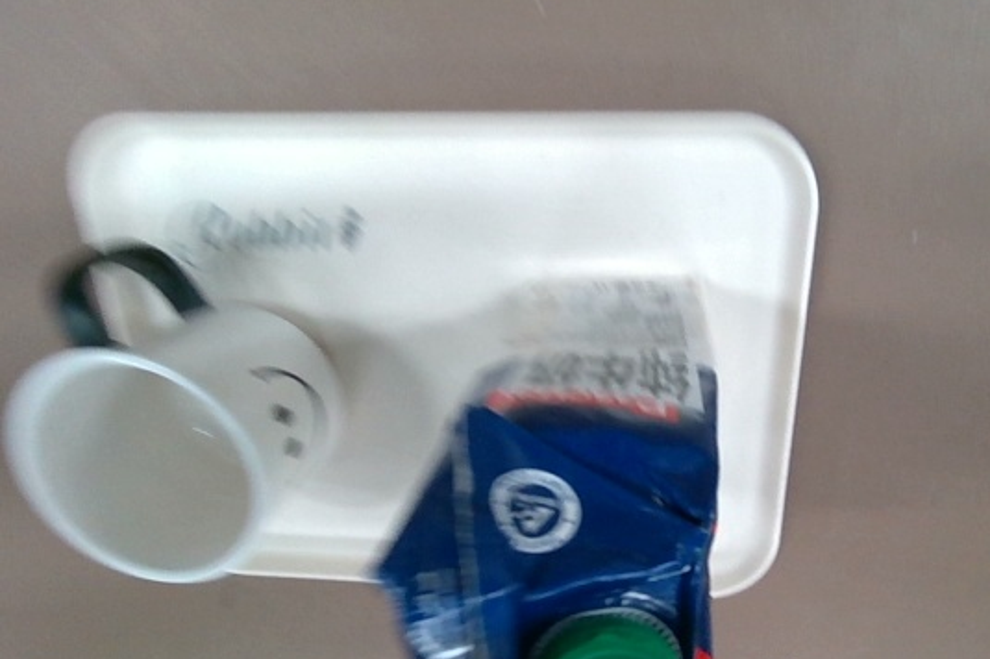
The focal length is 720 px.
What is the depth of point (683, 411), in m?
0.172
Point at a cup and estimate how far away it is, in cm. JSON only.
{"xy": [154, 452], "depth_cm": 30.6}
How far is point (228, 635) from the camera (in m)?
0.410
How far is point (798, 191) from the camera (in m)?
0.285
